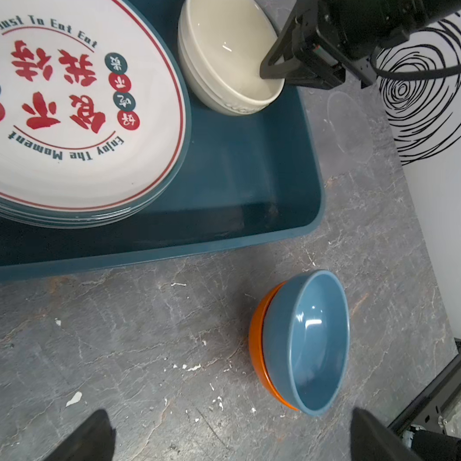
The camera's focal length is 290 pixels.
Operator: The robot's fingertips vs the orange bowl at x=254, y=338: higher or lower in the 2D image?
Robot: The robot's fingertips are lower in the 2D image.
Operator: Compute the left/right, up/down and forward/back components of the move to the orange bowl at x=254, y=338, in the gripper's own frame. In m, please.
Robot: You'd move 0.022m right, 0.092m down and 0.141m forward.
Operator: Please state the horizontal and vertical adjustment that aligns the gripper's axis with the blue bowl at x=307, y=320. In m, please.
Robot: Move 0.081m right and 0.108m down.
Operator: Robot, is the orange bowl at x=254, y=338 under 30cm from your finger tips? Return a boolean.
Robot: True
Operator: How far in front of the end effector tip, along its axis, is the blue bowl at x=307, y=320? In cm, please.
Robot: Around 18.5cm forward.
